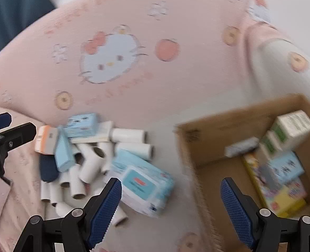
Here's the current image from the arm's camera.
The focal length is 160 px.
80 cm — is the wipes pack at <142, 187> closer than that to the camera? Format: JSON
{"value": true}
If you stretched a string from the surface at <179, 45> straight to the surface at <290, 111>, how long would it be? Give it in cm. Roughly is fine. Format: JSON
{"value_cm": 32}
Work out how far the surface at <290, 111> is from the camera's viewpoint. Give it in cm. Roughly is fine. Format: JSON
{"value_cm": 27}
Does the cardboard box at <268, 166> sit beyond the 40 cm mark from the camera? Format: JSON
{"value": false}
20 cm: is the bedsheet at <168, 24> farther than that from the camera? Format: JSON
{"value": true}
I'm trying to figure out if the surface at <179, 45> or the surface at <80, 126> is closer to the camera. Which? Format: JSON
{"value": "surface at <179, 45>"}
